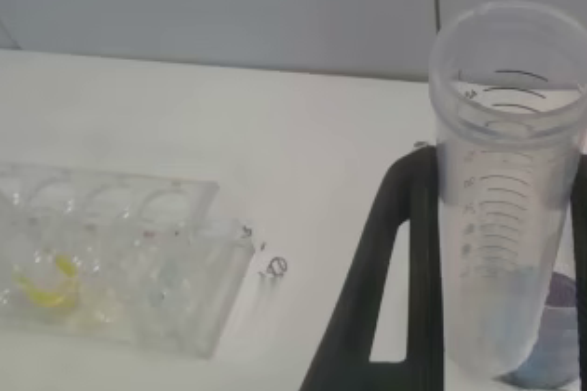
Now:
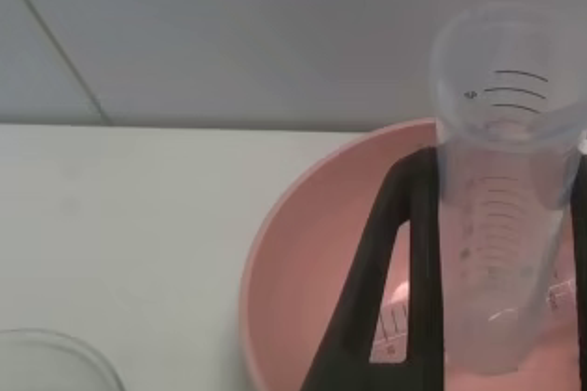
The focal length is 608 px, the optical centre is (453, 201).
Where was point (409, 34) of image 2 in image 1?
out of view
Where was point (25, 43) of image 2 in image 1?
[418, 23]
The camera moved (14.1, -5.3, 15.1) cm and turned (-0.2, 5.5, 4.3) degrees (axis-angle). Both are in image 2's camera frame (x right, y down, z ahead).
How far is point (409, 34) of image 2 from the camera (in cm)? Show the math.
Same point in image 1: out of view, so can't triangulate
Depth by eye ≈ 29.7 cm
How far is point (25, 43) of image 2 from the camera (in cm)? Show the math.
Same point in image 1: (418, 23)
Lens distortion: too large to triangulate
Depth by eye ≈ 31.1 cm
